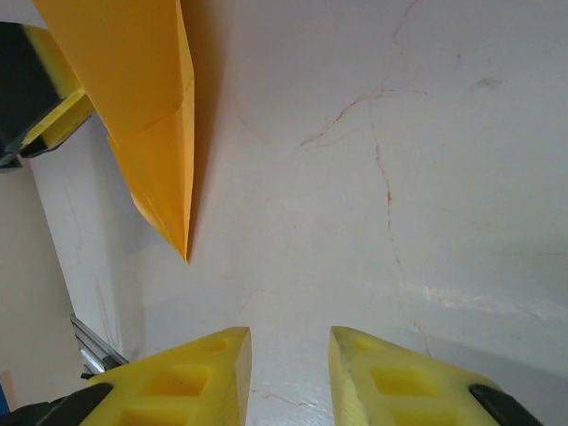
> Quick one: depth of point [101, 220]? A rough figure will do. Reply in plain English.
391 millimetres from the camera.
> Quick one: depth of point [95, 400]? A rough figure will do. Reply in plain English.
60 millimetres from the camera.
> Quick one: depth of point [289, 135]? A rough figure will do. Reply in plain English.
155 millimetres from the camera.
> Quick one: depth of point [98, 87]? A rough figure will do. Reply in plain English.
170 millimetres from the camera.
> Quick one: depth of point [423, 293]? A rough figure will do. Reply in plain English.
127 millimetres from the camera.
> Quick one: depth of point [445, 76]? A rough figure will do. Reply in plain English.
104 millimetres from the camera.
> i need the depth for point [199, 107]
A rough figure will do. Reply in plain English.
It's about 199 millimetres away.
